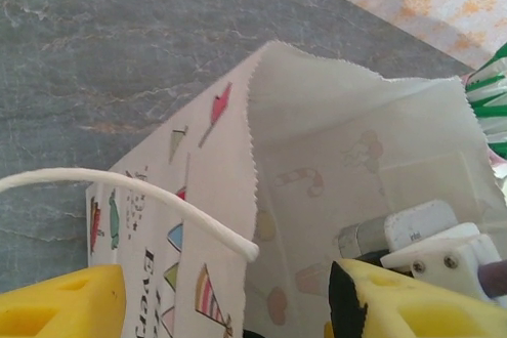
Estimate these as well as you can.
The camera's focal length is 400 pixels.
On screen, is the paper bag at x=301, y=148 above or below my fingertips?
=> above
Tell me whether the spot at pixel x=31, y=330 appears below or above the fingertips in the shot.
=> below
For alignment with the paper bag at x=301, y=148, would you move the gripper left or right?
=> right
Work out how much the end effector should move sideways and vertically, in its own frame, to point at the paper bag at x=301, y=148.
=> right by 1.8 inches, down by 1.6 inches
